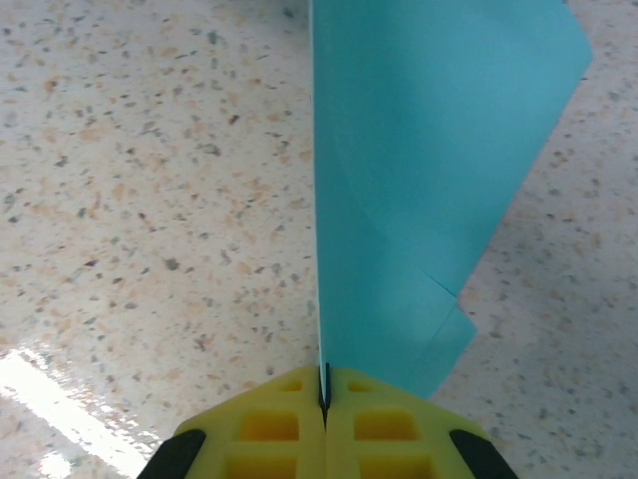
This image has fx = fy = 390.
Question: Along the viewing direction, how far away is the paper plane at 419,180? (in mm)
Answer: The camera is 124 mm from the paper plane at 419,180.

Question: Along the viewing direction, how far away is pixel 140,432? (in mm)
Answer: The camera is 106 mm from pixel 140,432.

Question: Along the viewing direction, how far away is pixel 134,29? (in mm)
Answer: The camera is 125 mm from pixel 134,29.

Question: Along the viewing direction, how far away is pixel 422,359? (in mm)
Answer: The camera is 114 mm from pixel 422,359.

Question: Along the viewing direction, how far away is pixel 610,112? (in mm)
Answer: The camera is 132 mm from pixel 610,112.

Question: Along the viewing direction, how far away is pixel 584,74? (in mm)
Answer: The camera is 134 mm from pixel 584,74.

